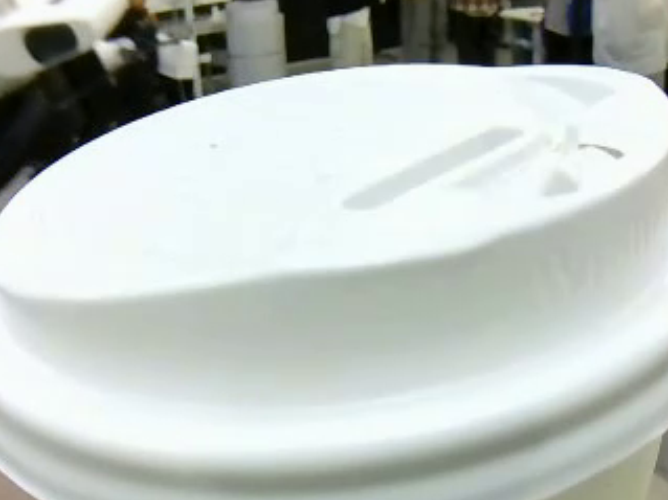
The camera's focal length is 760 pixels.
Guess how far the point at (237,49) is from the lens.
4.915 metres
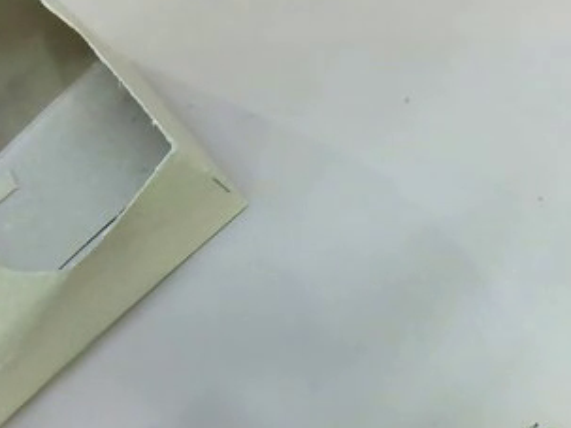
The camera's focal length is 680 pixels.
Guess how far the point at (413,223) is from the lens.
0.236 metres
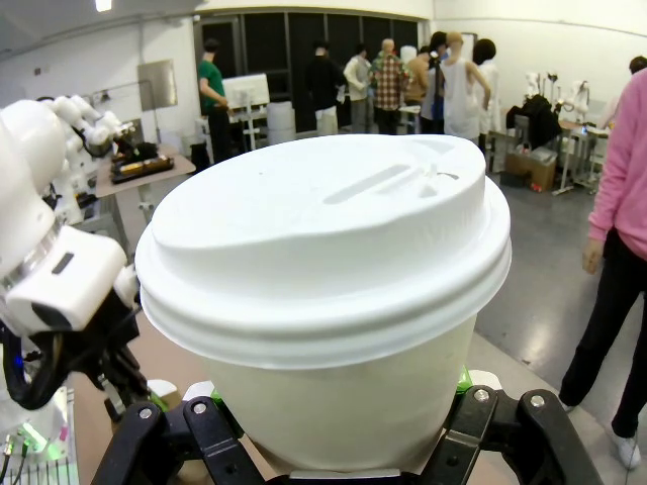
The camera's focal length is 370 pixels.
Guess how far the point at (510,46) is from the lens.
5.346 metres
